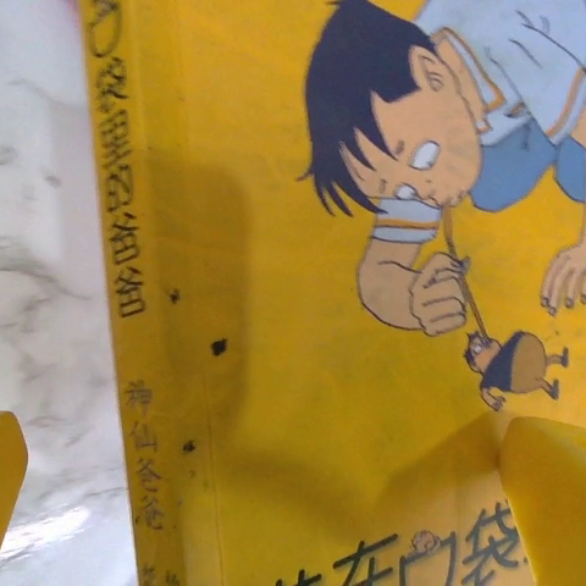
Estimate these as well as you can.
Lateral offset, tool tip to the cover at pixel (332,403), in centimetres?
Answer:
right: 1.2 centimetres
